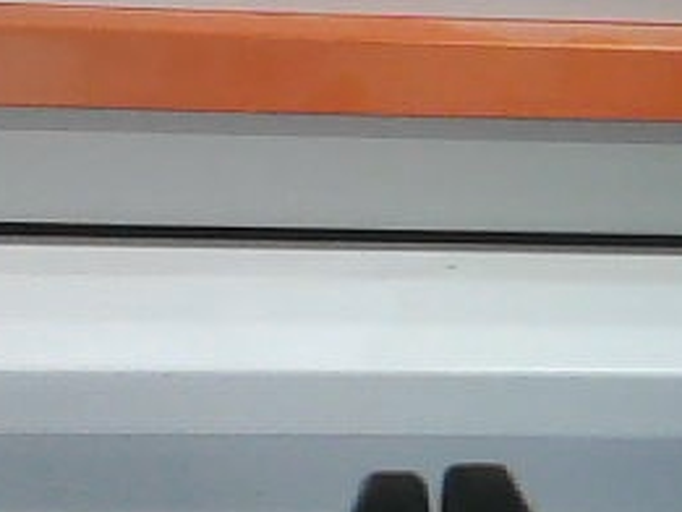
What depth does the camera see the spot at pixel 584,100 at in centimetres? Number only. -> 33.0
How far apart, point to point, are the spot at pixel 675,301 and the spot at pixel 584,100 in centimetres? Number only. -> 6.0
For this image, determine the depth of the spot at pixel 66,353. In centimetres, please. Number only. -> 32.3
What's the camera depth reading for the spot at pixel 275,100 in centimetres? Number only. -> 33.1
